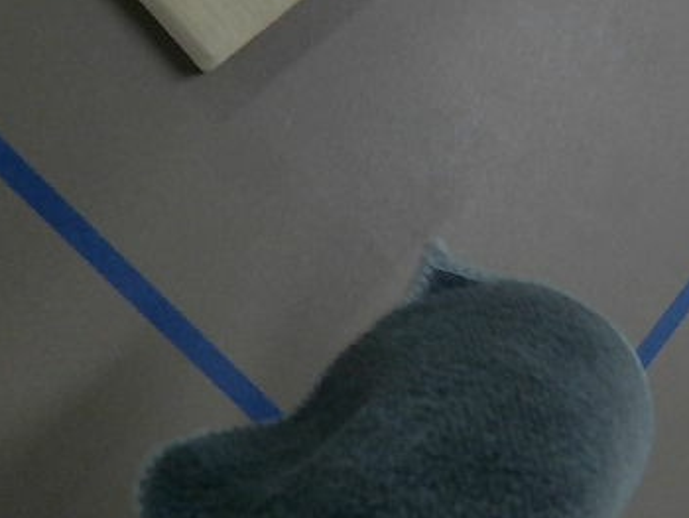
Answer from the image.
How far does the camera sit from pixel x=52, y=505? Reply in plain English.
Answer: The camera sees pixel x=52, y=505 at a depth of 33.8 centimeters.
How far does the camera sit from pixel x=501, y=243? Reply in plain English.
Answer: The camera sees pixel x=501, y=243 at a depth of 40.0 centimeters.
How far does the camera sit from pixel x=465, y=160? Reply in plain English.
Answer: The camera sees pixel x=465, y=160 at a depth of 39.7 centimeters.
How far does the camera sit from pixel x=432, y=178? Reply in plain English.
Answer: The camera sees pixel x=432, y=178 at a depth of 39.1 centimeters.
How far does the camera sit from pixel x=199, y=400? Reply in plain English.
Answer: The camera sees pixel x=199, y=400 at a depth of 35.6 centimeters.
